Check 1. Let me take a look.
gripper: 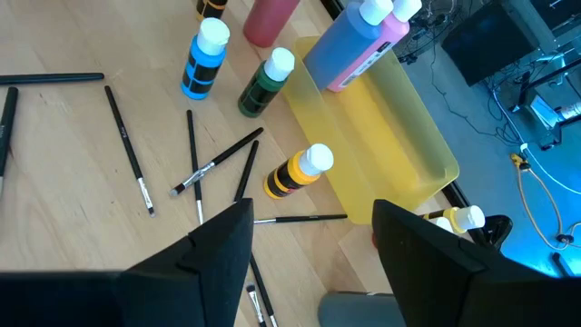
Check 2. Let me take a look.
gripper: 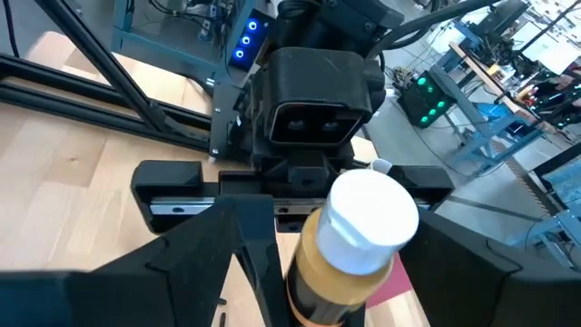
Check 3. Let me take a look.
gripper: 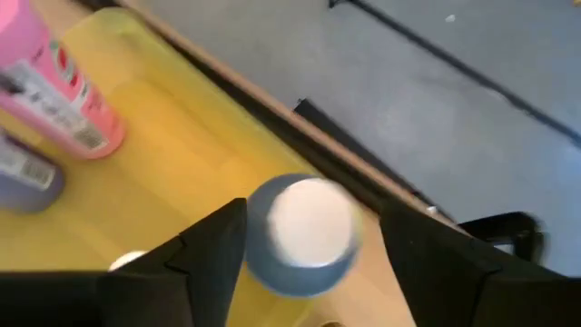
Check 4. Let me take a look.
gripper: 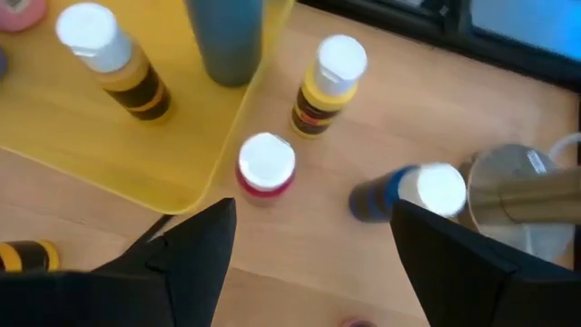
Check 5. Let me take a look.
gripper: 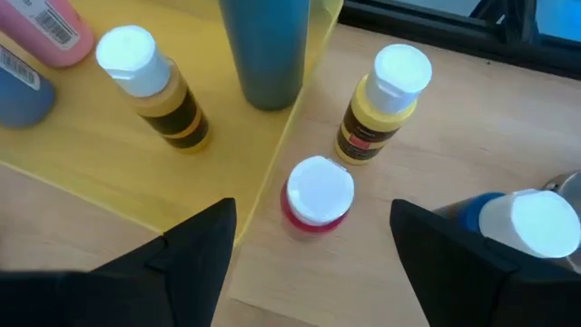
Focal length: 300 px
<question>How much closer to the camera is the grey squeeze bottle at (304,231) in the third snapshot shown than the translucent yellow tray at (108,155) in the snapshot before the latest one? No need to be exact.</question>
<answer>5 inches.</answer>
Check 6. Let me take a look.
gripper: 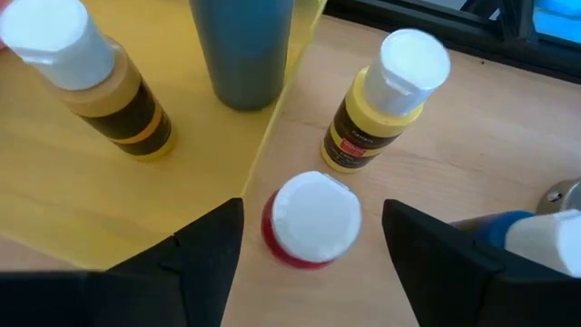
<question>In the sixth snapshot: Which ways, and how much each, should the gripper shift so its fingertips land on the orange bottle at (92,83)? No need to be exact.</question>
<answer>3 inches left; 2 inches up; 1 inch forward.</answer>
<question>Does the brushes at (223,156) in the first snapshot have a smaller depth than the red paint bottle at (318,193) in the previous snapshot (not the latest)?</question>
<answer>No.</answer>
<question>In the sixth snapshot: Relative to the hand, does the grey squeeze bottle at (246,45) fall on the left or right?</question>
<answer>Left.</answer>
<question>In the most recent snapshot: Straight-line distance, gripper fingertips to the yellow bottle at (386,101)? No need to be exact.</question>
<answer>2 inches.</answer>
